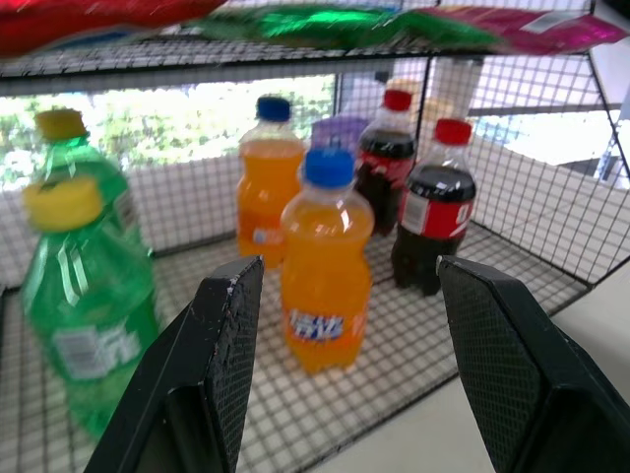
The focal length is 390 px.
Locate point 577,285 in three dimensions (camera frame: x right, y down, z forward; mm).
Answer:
(266, 49, 393)

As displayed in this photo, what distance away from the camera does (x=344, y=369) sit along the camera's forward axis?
29.2 centimetres

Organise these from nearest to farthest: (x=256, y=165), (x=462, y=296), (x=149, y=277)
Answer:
(x=462, y=296) → (x=149, y=277) → (x=256, y=165)

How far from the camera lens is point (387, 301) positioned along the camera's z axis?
359 millimetres

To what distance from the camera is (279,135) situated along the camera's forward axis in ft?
1.060

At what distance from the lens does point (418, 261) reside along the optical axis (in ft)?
1.132

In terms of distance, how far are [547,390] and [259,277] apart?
0.213ft

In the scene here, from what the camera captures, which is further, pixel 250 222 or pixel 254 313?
pixel 250 222

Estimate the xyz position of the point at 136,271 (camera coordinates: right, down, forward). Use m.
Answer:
(-0.094, 0.018, 0.204)

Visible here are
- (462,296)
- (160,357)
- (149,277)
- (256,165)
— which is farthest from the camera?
(256,165)

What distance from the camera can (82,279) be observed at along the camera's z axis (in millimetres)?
183

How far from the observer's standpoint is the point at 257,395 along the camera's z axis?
271 mm

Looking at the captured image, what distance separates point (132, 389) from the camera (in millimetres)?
61

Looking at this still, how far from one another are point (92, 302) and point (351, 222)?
0.474 ft

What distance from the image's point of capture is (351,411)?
0.266 metres

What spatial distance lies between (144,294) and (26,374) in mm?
146

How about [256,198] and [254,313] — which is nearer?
[254,313]

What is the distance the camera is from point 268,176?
0.327 m

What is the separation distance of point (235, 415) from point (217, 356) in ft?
0.055

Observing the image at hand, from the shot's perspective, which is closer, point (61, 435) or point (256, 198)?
point (61, 435)

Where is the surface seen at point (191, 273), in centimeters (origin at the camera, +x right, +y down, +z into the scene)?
(-11.7, 3.4, 36.8)

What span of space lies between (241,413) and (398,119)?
347 millimetres
